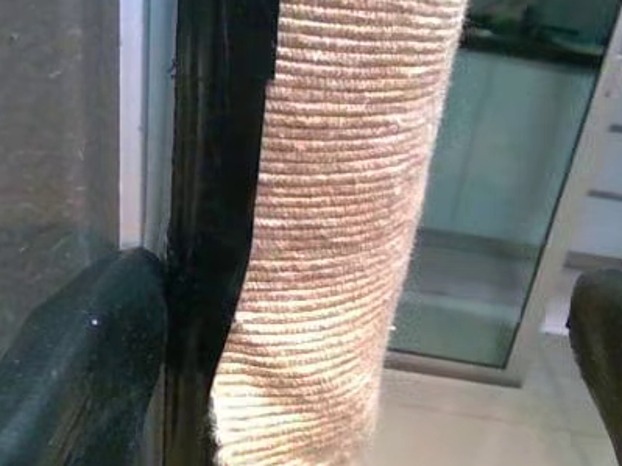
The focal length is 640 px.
**Pixel x=105, y=449 vs pixel x=281, y=353: is the first one farther from the camera?**
No

**Would pixel x=131, y=237 be more than 4 centimetres from the camera in this shot?**
Yes

**Tell me the distance from the viewpoint to pixel x=306, y=338. Spell it out.**
Ten centimetres

**how far away is pixel x=296, y=342 from the camera in this shot
Spell it out.**
Ten centimetres

**Pixel x=176, y=342 is how far from the camera? Spell it out.**
Ten centimetres

